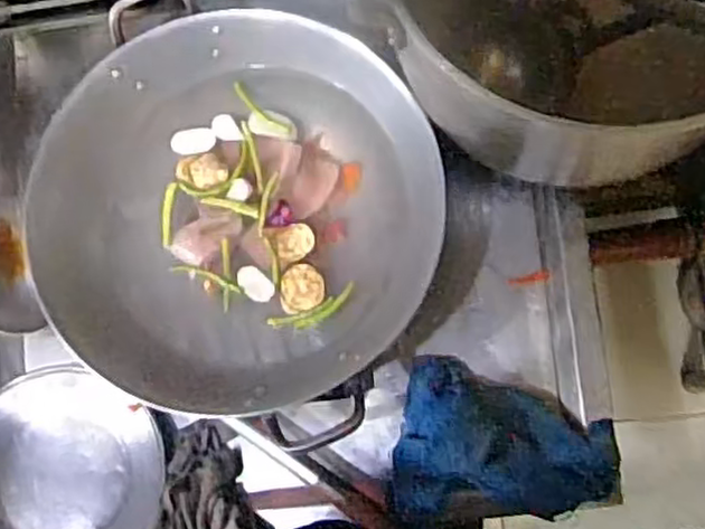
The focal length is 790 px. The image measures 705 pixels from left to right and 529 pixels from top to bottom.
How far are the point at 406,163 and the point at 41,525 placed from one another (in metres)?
0.48

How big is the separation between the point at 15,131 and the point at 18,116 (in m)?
0.02

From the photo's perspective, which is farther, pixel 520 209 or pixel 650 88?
pixel 520 209

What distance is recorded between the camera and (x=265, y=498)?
2.355ft

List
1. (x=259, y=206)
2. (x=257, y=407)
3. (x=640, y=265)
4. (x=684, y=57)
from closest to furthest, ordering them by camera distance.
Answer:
(x=684, y=57)
(x=257, y=407)
(x=259, y=206)
(x=640, y=265)

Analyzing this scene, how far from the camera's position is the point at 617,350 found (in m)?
1.49

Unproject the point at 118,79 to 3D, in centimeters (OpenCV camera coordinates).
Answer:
(-21.4, -16.8, 74.4)

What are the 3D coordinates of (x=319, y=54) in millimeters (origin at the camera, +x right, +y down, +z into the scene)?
(-30, -193, 740)

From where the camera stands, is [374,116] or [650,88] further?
[374,116]

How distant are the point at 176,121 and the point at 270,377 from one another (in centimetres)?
27.1

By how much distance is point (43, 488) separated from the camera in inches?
30.26

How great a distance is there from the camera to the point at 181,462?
742mm

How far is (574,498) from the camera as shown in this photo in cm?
68.6

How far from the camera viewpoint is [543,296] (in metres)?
0.74

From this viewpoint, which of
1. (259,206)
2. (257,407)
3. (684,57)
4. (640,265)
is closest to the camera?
(684,57)

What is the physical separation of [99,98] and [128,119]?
3.1 centimetres

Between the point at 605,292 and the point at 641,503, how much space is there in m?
0.41

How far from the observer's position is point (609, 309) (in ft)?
4.87

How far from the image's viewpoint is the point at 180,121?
0.78 meters

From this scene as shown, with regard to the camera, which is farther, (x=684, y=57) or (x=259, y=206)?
(x=259, y=206)

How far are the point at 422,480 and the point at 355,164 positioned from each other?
0.995ft

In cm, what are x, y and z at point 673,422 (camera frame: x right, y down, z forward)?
(60.0, 29.5, 144.8)

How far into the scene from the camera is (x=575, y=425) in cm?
70.3
